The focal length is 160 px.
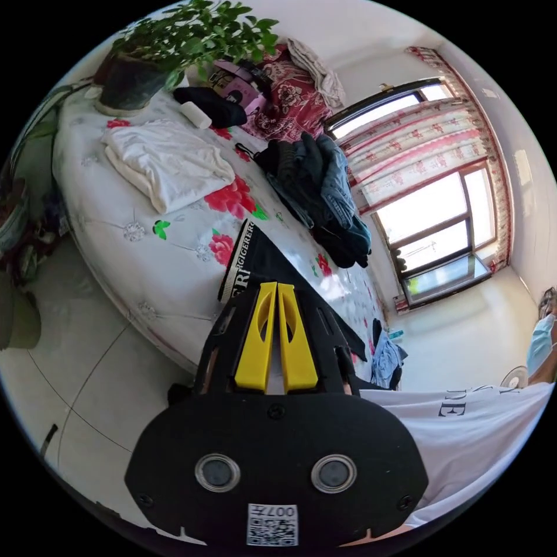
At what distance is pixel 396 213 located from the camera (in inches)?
81.13

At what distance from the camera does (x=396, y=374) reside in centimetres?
106.7

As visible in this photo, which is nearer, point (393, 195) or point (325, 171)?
point (325, 171)

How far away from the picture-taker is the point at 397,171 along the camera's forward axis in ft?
4.68

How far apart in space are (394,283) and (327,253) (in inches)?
88.30

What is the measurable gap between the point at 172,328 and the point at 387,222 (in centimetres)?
289.0

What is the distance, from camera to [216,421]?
40 millimetres

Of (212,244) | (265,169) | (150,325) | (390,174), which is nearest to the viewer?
(150,325)

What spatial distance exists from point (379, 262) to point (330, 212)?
2041 mm

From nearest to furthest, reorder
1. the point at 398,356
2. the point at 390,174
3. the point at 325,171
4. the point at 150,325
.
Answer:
the point at 150,325
the point at 325,171
the point at 398,356
the point at 390,174

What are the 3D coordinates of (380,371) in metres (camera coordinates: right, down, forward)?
(0.755, 0.686, 0.966)

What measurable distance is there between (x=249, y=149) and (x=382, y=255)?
2.36m

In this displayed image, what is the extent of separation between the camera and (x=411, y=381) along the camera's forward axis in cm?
154.7

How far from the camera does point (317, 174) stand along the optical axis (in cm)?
54.6

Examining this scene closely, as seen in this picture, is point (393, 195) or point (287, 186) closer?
point (287, 186)

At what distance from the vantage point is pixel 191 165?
0.33 meters

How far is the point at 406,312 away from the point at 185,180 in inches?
132.75

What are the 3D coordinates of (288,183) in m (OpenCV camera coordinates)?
(0.042, -0.401, 0.632)

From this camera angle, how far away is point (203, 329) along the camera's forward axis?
0.841 ft

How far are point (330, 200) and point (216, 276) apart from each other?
0.56 metres

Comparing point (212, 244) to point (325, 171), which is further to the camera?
point (325, 171)

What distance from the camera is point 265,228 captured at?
52.2 cm

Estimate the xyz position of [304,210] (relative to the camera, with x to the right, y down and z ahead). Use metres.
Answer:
(0.128, -0.334, 0.774)
